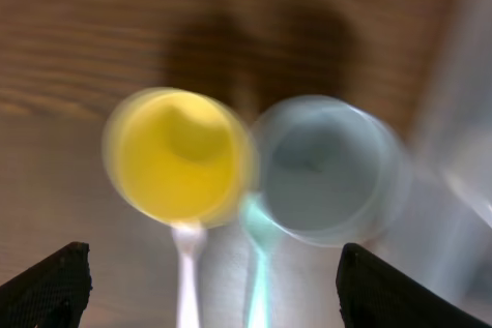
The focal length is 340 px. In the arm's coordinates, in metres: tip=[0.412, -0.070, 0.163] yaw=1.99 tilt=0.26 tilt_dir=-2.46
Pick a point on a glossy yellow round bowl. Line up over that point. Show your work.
Glossy yellow round bowl: at (198, 183)
Where the gripper would land: (222, 142)
Offset right in the image ≈ -0.014 m
Offset up in the image ≈ -0.018 m
Image right, in the arm's axes = (cos(yaw), sin(yaw)) = (cos(1.99), sin(1.99)) = (-0.407, 0.913)
Image up, in the arm's axes = (-sin(yaw), cos(yaw)) = (-0.913, -0.407)
Move = offset right × image right + offset up × image up = -0.014 × (-0.407, 0.913) + (-0.018) × (-0.913, -0.407) = (0.022, -0.005) m
Target = tip + move = (0.412, -0.070) + (0.022, -0.005) = (0.434, -0.075) m
Distance to move = √(0.022² + (-0.005)²) = 0.023 m
Lined up before the move (within 0.02 m)? 0.023 ≥ 0.02, so no
